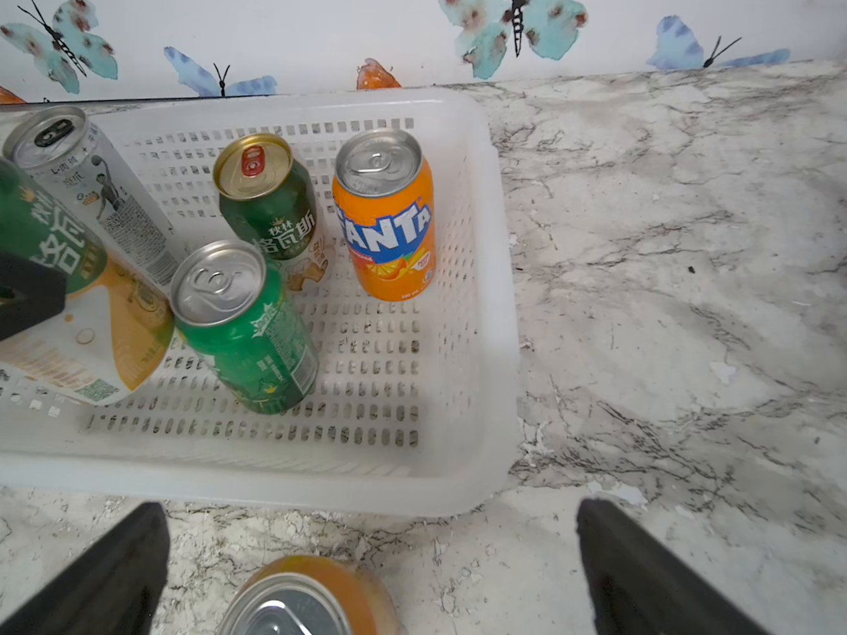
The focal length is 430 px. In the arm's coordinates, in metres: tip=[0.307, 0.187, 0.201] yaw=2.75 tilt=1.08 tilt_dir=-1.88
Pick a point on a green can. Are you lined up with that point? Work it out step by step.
Green can: at (245, 331)
Going straight down, the gripper lands at: (407, 577)
Offset right in the image ≈ -0.074 m
Offset up in the image ≈ 0.096 m
Image right, in the arm's axes = (cos(yaw), sin(yaw)) = (cos(2.75), sin(2.75)) = (-0.924, 0.382)
Image up, in the arm's axes = (-sin(yaw), cos(yaw)) = (-0.382, -0.924)
Move = offset right × image right + offset up × image up = -0.074 × (-0.924, 0.382) + 0.096 × (-0.382, -0.924) = (0.032, -0.117) m
Goal = tip + move = (0.307, 0.187) + (0.032, -0.117) = (0.339, 0.070) m
Distance to move = √(0.032² + (-0.117)²) = 0.121 m
Lined up (within 0.02 m)? 0.121 ≥ 0.02, so no
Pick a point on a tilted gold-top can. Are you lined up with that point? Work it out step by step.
Tilted gold-top can: at (16, 240)
Going straight down, the gripper lands at: (407, 577)
Offset right in the image ≈ -0.121 m
Offset up in the image ≈ 0.082 m
Image right, in the arm's axes = (cos(yaw), sin(yaw)) = (cos(2.75), sin(2.75)) = (-0.924, 0.382)
Image up, in the arm's axes = (-sin(yaw), cos(yaw)) = (-0.382, -0.924)
Move = offset right × image right + offset up × image up = -0.121 × (-0.924, 0.382) + 0.082 × (-0.382, -0.924) = (0.080, -0.122) m
Goal = tip + move = (0.307, 0.187) + (0.080, -0.122) = (0.387, 0.065) m
Distance to move = √(0.080² + (-0.122)²) = 0.146 m
Lined up (within 0.02 m)? 0.146 ≥ 0.02, so no
